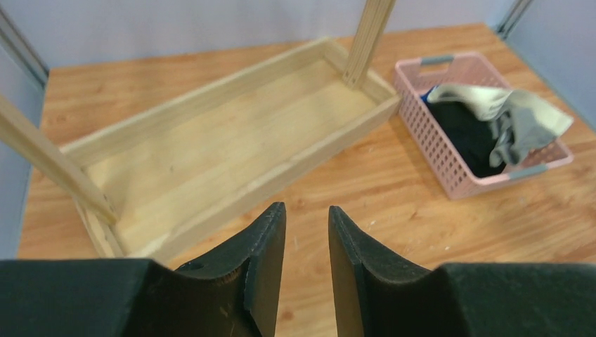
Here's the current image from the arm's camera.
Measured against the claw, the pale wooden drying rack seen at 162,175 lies left.
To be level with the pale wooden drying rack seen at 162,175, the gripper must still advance 23 cm.
